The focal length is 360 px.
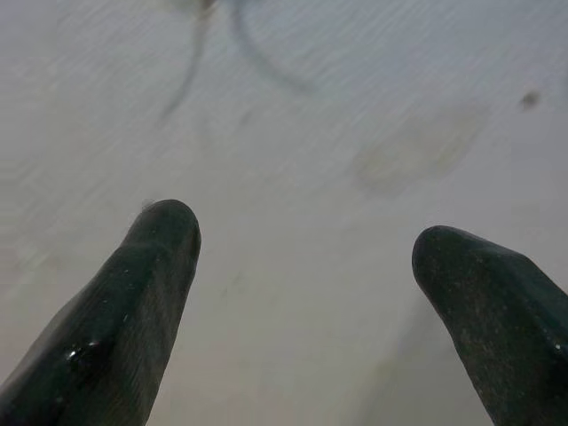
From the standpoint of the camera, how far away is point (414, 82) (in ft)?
0.618

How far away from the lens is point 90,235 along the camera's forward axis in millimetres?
240

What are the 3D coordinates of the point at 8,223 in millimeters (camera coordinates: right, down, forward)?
(-186, 7, 239)

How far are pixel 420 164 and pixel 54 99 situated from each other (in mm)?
211

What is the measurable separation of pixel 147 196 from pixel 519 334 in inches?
8.25

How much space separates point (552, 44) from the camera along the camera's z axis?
0.176 metres

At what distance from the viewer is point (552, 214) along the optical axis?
219 millimetres

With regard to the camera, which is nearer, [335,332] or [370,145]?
[370,145]

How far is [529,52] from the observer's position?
0.586 ft

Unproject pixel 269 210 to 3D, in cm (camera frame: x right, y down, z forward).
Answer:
(-1.1, -0.1, 22.7)

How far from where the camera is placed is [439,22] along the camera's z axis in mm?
174

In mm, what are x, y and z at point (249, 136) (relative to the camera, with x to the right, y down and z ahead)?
(-21, -44, 206)

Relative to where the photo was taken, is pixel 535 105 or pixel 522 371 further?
pixel 535 105

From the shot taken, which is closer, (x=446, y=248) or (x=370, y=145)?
(x=446, y=248)

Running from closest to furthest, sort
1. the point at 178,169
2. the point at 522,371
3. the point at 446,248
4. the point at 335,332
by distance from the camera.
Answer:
1. the point at 522,371
2. the point at 446,248
3. the point at 178,169
4. the point at 335,332

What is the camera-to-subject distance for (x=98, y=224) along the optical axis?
0.236 m

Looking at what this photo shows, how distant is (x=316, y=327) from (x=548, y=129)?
0.192m

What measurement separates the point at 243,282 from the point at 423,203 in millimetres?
130

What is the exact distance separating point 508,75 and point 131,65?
198mm

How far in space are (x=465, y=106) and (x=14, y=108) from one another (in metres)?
0.252

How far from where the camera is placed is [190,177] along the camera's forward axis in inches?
8.64

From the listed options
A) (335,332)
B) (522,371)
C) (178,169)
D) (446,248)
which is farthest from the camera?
(335,332)

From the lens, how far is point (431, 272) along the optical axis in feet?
0.311
